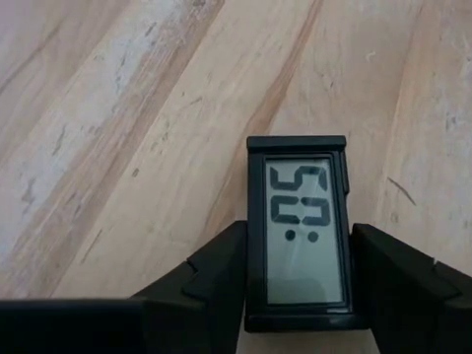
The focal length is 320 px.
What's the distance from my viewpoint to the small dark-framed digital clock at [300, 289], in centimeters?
Approximately 9.0 centimeters
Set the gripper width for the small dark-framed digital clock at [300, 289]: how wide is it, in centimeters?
Approximately 3.0 centimeters
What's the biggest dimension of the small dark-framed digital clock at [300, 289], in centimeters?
Approximately 5.8 centimeters
